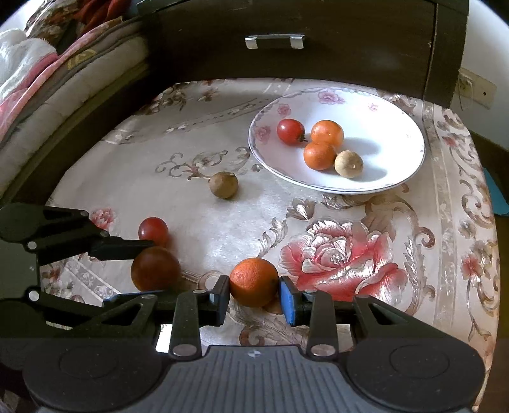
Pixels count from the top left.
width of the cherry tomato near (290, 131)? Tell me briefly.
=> That'd be about 1.2 inches.
